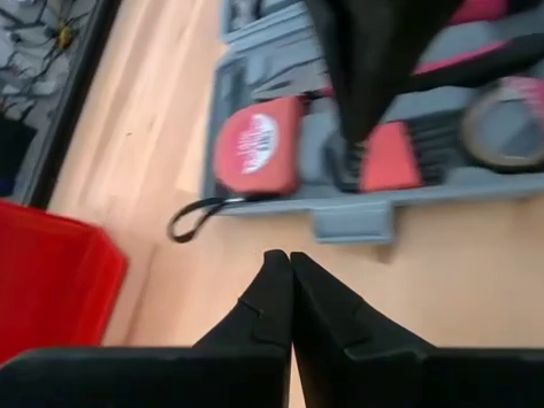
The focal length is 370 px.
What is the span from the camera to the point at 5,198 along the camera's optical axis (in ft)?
7.03

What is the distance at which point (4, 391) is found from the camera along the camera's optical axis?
34 millimetres

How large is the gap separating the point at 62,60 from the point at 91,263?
2437 mm

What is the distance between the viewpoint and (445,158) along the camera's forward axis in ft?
0.60

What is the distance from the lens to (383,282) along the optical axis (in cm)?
19.4

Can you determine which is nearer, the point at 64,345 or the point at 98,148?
the point at 64,345

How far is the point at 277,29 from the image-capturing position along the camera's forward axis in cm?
25.8

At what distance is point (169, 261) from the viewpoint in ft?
0.91

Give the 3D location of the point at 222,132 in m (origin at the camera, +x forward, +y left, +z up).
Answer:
(0.243, 0.032, 0.047)

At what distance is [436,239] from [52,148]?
382 mm

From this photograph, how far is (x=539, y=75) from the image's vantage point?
0.17 metres

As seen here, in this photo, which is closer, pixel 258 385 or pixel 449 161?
pixel 258 385

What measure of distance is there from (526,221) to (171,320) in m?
0.22

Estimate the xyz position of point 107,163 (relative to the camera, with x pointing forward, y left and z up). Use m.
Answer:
(0.350, 0.157, 0.038)

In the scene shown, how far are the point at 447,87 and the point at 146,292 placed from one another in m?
0.24

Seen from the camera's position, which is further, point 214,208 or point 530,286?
point 214,208

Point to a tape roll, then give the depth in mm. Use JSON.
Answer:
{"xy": [520, 121], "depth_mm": 168}

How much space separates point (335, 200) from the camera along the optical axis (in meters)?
0.20
